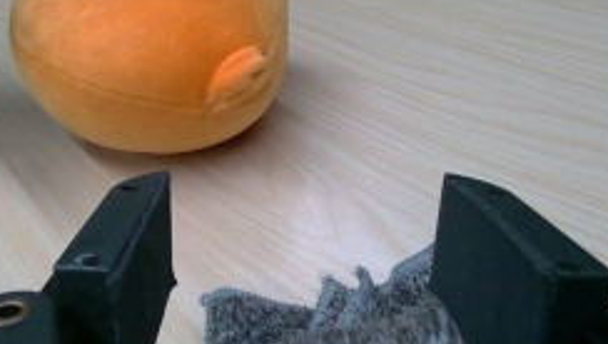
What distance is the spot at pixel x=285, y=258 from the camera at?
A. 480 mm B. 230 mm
B
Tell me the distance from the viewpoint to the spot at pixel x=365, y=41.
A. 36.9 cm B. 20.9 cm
A
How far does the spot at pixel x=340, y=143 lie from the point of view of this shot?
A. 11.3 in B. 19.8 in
A
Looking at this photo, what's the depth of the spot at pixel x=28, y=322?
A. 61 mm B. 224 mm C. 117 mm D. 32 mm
A
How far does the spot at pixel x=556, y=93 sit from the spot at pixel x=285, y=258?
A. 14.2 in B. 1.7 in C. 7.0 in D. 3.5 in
C
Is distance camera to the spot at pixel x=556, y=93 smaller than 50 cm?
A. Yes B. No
A
